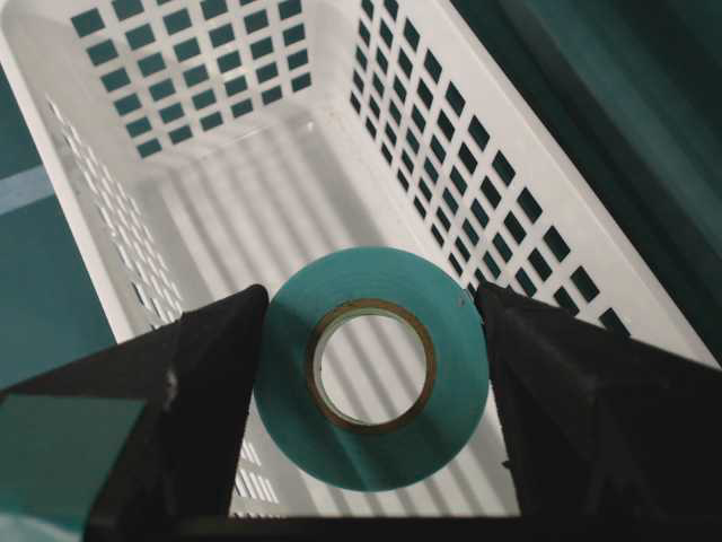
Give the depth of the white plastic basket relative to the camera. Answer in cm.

35.3 centimetres

